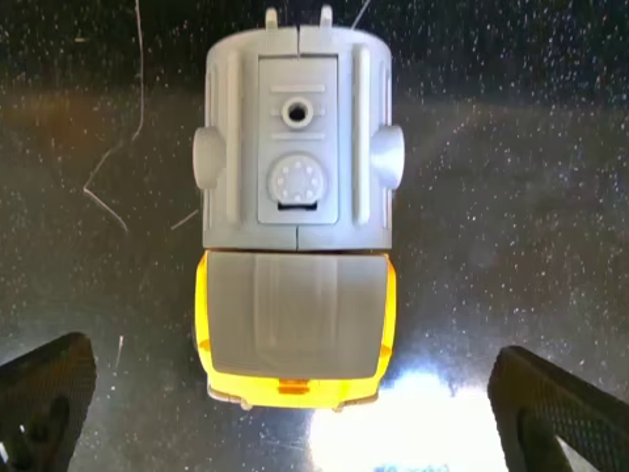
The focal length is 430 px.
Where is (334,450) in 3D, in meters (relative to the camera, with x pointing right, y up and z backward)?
(0.007, -0.080, -0.159)

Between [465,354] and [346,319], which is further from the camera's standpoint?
[465,354]

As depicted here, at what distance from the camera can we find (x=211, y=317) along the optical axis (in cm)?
9.3

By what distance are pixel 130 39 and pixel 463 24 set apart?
0.129 m

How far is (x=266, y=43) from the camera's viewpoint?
3.67 inches

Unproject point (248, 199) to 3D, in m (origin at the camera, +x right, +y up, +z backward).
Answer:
(-0.015, 0.008, -0.092)

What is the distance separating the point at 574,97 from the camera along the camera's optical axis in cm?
17.0

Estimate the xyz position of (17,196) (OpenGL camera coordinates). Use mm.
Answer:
(-116, 16, -154)

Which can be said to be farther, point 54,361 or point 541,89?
point 541,89

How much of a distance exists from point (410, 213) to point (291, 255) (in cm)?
8.4

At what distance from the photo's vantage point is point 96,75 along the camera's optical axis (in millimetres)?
157

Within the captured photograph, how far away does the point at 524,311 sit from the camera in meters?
0.165

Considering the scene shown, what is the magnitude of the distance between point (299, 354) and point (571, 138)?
0.458ft

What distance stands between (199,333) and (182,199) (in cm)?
7.3

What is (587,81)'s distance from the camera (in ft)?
0.558

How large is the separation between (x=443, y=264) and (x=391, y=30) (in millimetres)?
91

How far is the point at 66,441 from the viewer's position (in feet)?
0.269

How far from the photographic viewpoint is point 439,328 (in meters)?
0.163

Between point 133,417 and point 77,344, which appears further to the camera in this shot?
point 133,417

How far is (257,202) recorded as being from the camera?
0.302 feet

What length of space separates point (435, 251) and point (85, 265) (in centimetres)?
13.3
